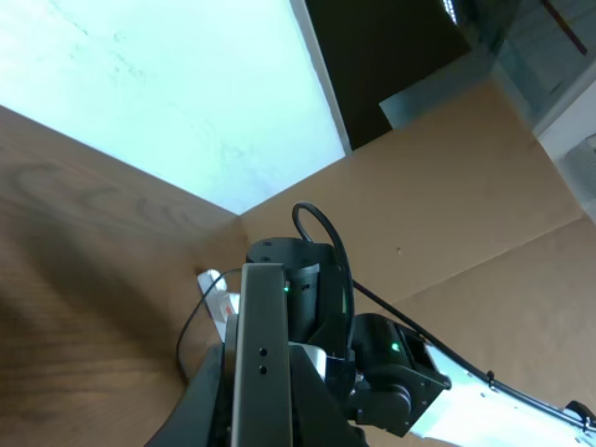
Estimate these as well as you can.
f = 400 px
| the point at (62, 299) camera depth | 402 millimeters. |
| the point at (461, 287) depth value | 977 millimeters. |
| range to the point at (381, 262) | 1039 millimeters. |
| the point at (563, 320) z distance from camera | 909 millimeters. |
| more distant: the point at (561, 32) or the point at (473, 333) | The point at (561, 32). |
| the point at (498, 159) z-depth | 980 millimeters. |
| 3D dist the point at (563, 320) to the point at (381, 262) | 401 millimeters. |
